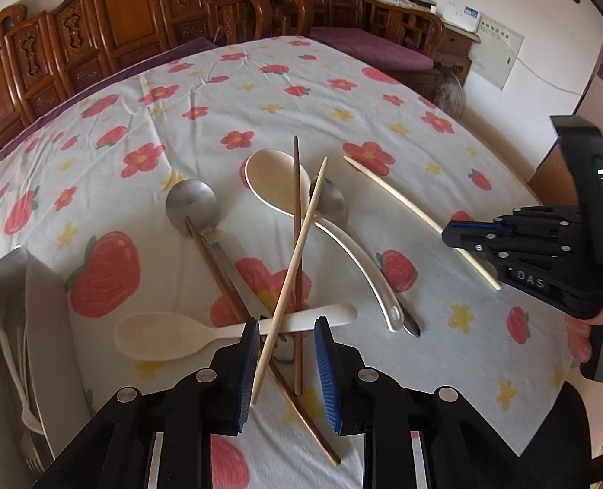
Relative to the camera, point <233, 394> sits at a depth of 7.0 cm.
Relative to the camera, point <294, 272> sits at a depth of 16.7 cm.
Relative to the camera, point <496, 288> sits at a depth of 18.6 cm.
